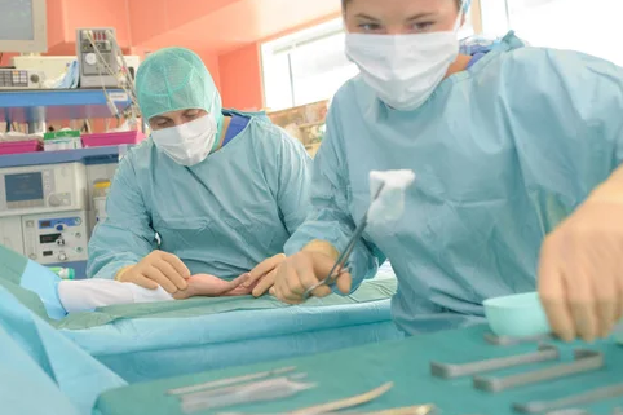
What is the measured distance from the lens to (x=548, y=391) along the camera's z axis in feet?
2.20

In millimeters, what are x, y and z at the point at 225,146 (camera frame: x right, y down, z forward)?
(-260, -184, 2147)

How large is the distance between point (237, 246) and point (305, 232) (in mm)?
861

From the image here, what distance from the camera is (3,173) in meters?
3.07

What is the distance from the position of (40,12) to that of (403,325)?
2.94 m

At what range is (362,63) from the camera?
1.15 meters

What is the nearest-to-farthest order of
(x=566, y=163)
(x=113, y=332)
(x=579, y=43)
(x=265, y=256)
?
(x=566, y=163)
(x=113, y=332)
(x=265, y=256)
(x=579, y=43)

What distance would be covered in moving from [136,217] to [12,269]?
1.46 ft

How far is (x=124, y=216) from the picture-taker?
6.90 feet

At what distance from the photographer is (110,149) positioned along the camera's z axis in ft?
10.2

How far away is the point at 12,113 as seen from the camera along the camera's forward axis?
3.33 m

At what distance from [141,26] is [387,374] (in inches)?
222

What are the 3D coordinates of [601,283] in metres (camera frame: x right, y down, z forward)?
(0.27, 0.07, 0.69)

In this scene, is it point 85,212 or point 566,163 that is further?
point 85,212

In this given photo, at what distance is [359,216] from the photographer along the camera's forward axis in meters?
1.25

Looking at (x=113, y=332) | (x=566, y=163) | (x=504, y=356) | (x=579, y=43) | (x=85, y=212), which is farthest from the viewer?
(x=579, y=43)

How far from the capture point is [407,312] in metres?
1.28

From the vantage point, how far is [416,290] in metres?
1.22

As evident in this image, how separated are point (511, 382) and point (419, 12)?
0.62 meters

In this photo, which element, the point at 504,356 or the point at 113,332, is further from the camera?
the point at 113,332

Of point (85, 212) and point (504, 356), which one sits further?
point (85, 212)

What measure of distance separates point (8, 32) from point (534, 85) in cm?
310

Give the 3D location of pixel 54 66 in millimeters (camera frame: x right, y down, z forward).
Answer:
(-1354, -743, 3705)
